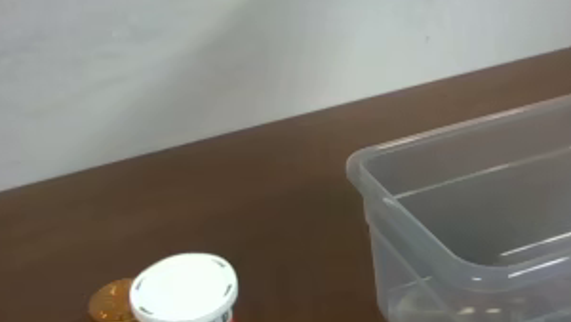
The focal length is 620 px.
[request] Let me know the depth of pixel (113, 100). Reply in plain English.
[reply] Looks like 60.2 centimeters.
[request] For this image, determine the depth of pixel (450, 202). Reply in plain English.
[reply] Roughly 35.7 centimeters.
[request] What's the camera's distance to pixel (59, 8)? Reply in plain English.
[reply] Around 55.7 centimeters.
[request] Order pixel (562, 229) and pixel (212, 115) by distance to the camera: which is closest? Reply in plain English.
[reply] Pixel (562, 229), by the look of it.
[request] What's the distance to pixel (497, 277) from the camera position? Reply in plain English.
[reply] Somewhere near 23.8 centimeters.
